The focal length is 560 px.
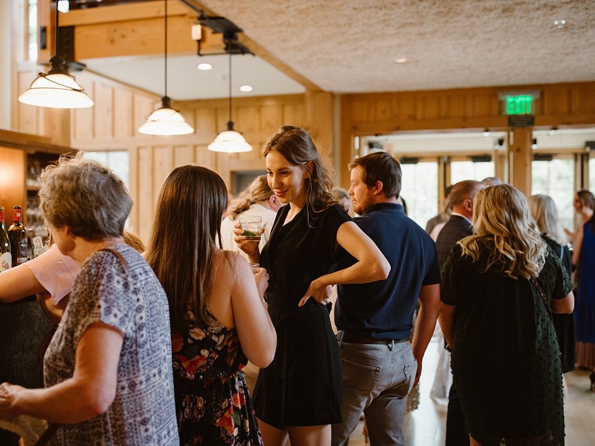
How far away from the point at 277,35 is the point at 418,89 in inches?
116

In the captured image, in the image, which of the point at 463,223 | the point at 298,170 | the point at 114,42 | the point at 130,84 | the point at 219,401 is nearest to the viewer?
the point at 219,401

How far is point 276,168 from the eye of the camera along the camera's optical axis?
2106 mm

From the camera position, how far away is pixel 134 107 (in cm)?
887

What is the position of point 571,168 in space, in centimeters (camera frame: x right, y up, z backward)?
(588, 116, -1214)

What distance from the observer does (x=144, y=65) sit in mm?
6453

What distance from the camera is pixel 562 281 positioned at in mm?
2603

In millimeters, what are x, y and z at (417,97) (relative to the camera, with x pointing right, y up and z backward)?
(1562, 1632, -7312)

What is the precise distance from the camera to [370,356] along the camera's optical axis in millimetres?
2264

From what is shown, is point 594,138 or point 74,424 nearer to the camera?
point 74,424

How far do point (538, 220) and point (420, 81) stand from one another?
3.09 m

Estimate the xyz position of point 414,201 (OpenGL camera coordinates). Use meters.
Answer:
(2.79, 0.51, -13.43)

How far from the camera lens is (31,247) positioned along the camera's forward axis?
9.53 ft

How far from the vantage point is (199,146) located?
344 inches

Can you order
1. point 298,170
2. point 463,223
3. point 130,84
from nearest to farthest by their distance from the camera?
point 298,170 < point 463,223 < point 130,84

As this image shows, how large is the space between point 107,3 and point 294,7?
287 centimetres

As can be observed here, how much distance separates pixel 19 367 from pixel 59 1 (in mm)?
3307

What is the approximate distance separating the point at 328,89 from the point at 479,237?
5.00 m

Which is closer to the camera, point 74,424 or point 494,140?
point 74,424

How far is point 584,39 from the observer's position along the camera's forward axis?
196 inches

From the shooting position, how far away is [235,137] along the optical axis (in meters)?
5.45

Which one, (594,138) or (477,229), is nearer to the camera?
(477,229)

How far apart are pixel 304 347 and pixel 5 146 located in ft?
13.1
